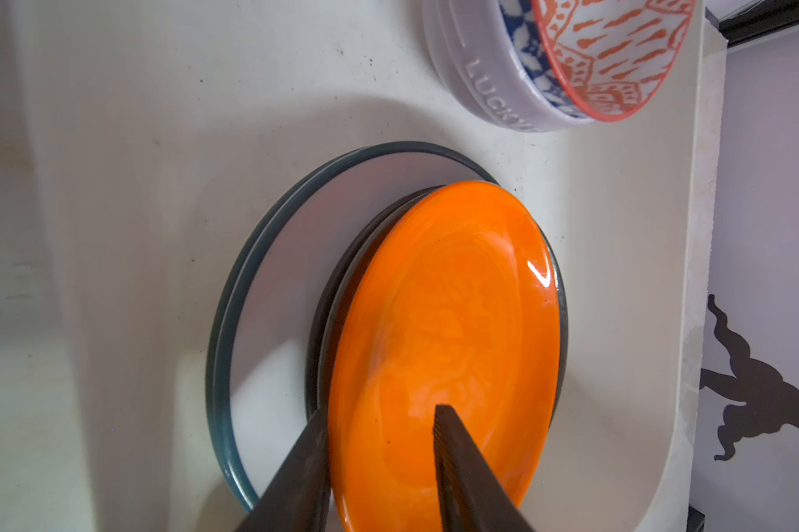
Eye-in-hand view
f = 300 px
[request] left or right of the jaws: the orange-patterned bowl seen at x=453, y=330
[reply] Confirmed: right.
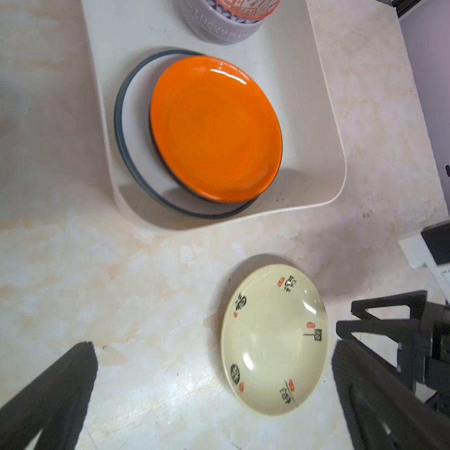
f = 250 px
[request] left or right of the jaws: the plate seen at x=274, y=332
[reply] Confirmed: right.
